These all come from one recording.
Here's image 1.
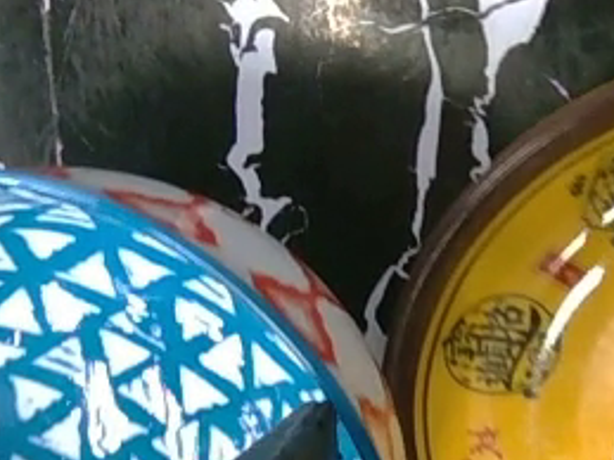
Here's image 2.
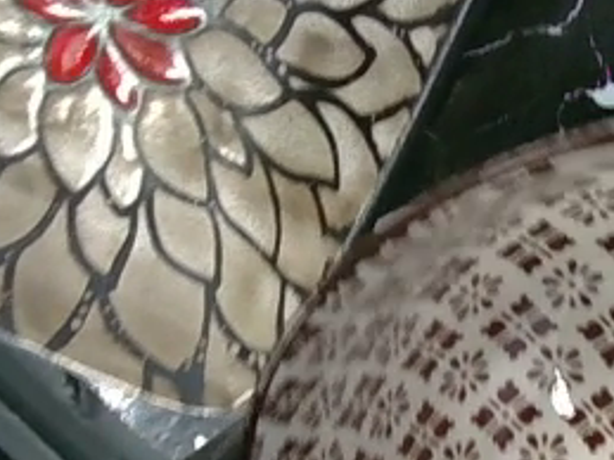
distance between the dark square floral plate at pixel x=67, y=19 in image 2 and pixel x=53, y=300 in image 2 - 4.5 centimeters
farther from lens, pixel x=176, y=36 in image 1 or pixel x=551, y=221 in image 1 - pixel x=176, y=36 in image 1
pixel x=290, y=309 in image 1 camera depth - 14.4 centimeters
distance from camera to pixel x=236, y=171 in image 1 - 19.0 centimeters
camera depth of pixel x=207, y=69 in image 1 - 18.5 centimeters
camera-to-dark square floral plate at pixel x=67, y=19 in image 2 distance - 15.6 centimeters
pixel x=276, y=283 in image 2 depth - 15.2 centimeters
